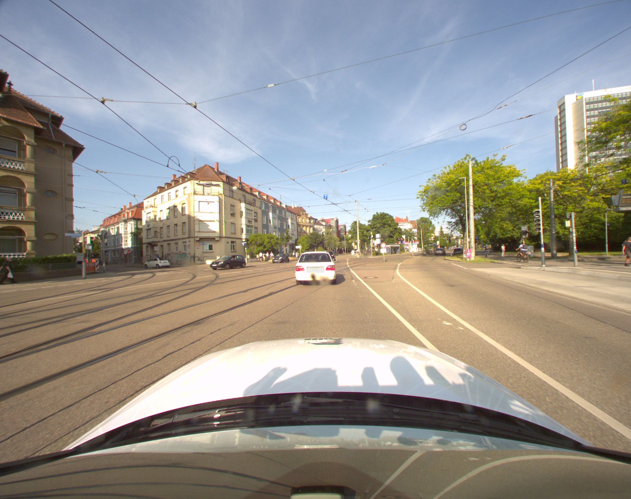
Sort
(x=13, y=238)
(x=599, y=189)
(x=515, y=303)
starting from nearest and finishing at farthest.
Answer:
(x=515, y=303) < (x=13, y=238) < (x=599, y=189)

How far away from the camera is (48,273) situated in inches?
710

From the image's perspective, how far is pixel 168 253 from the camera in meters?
45.2

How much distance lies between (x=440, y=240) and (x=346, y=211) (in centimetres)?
6876

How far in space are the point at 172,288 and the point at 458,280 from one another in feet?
43.0

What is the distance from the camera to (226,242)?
4223 cm

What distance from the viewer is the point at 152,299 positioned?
798 cm

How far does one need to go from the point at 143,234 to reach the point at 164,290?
53.3 metres

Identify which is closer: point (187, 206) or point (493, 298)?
point (493, 298)

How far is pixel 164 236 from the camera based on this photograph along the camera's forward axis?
4597 cm

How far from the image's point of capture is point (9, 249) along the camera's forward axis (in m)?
20.1

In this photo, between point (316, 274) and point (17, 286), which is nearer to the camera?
point (316, 274)

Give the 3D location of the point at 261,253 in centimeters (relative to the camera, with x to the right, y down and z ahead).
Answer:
(-1053, 93, 4259)

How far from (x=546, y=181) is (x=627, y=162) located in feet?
52.5

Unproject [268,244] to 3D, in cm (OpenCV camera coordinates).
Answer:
(-987, -66, 4506)

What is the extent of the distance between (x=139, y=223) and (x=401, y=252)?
230ft

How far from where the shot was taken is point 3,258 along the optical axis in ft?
53.4

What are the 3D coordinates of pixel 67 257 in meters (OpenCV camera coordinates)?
(-21.66, 0.76, 20.25)

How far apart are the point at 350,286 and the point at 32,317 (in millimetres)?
9341

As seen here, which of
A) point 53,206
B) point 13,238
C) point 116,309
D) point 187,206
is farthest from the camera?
point 187,206

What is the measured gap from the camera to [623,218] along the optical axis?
35.6 m

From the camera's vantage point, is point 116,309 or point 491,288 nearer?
point 116,309

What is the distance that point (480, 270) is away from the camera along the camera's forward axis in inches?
590
